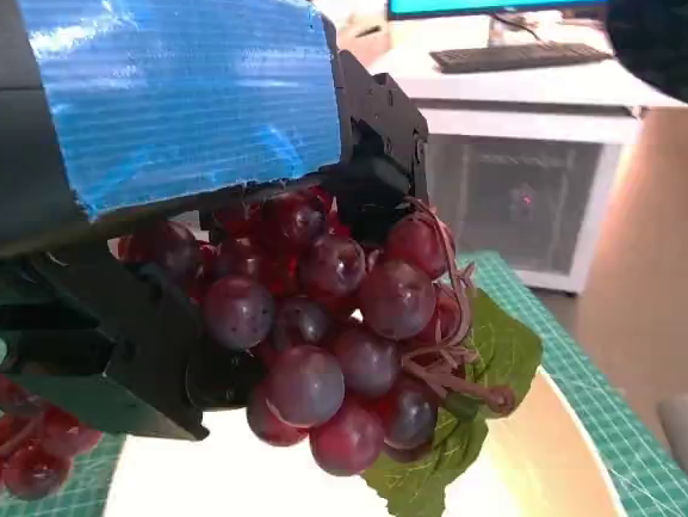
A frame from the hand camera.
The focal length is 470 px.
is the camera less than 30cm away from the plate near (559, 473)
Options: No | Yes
Yes

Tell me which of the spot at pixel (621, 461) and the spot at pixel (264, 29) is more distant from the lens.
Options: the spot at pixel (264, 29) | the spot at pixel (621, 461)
the spot at pixel (621, 461)

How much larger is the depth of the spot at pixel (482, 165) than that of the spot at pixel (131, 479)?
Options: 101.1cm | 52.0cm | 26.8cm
101.1cm

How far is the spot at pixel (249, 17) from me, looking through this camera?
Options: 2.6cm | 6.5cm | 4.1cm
6.5cm

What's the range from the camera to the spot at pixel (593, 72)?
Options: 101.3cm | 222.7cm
101.3cm

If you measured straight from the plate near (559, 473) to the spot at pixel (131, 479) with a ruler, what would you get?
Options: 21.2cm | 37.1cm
21.2cm

